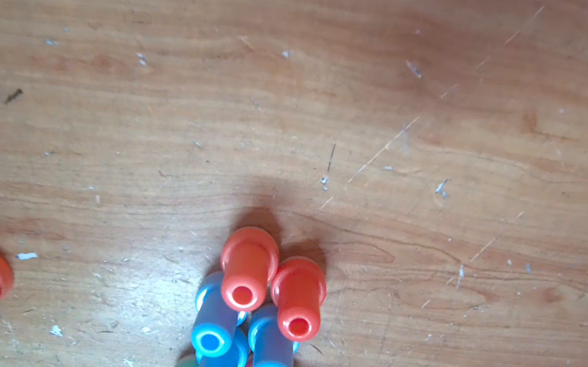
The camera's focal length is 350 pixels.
What is the depth value of point (250, 46)? Roughly is fine.
Roughly 6 inches

how far apart point (399, 219) and point (250, 46)
Roughly is fine.
Roughly 4 inches

Could you work out the distance between point (434, 305) and point (428, 187)? Roughly is fine.
Roughly 2 inches

Where along the depth axis is point (428, 187), counting from the camera? Roughly is fine.
Roughly 6 inches

